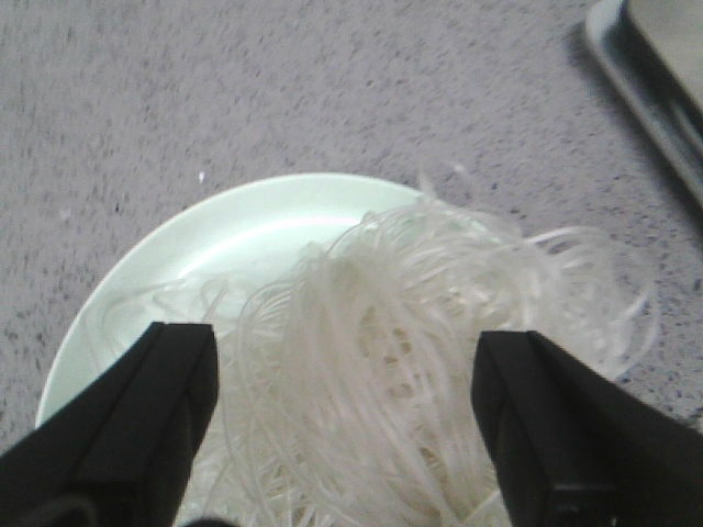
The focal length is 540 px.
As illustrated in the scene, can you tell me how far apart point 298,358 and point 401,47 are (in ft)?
0.581

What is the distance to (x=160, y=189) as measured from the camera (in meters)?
0.230

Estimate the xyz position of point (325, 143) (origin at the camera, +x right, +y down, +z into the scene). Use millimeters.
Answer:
(-12, -43, 243)

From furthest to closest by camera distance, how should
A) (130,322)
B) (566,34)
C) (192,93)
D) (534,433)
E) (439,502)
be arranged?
(566,34)
(192,93)
(130,322)
(439,502)
(534,433)

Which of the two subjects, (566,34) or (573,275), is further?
(566,34)

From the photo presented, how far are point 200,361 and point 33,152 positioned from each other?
0.188 metres

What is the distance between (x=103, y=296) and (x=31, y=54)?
0.142m

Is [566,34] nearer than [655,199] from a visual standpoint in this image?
No

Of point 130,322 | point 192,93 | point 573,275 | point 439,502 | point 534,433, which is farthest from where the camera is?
point 192,93

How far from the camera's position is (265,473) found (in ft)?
0.556

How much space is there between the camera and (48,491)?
0.212ft

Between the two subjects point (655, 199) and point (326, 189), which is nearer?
point (326, 189)

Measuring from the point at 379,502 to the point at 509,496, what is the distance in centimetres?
5.7

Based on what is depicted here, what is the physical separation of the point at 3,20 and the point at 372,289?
23.7cm

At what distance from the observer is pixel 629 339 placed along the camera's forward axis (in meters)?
0.211

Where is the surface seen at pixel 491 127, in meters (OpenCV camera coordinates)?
(0.065, -0.052, 0.252)

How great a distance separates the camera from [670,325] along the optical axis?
0.218 metres

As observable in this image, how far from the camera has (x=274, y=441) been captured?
0.162m

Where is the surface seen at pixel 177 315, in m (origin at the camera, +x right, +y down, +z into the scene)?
(-0.066, 0.029, 0.205)

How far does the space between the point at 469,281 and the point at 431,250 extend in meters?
0.017

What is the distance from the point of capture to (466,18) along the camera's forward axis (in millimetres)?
279

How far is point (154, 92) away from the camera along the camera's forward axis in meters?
0.251

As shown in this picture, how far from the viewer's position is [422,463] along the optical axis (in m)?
0.134
